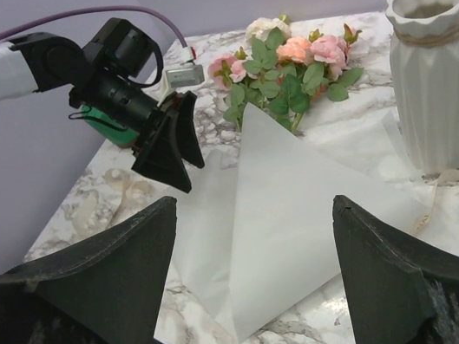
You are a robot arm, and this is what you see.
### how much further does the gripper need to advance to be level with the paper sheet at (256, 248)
11.9 cm in the pointing direction.

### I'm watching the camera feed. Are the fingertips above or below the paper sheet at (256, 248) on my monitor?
In the picture, the fingertips are above the paper sheet at (256, 248).

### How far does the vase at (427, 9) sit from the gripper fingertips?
29.3 cm in a straight line.

